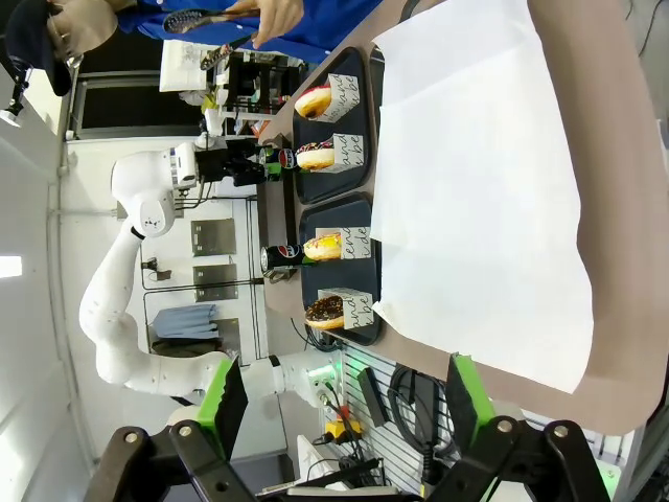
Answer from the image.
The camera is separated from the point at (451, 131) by 42 centimeters.
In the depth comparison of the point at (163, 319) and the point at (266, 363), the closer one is the point at (266, 363).
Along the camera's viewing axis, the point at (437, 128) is 44 centimeters out.
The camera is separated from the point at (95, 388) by 397 centimeters.
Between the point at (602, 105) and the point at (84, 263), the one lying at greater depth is the point at (84, 263).
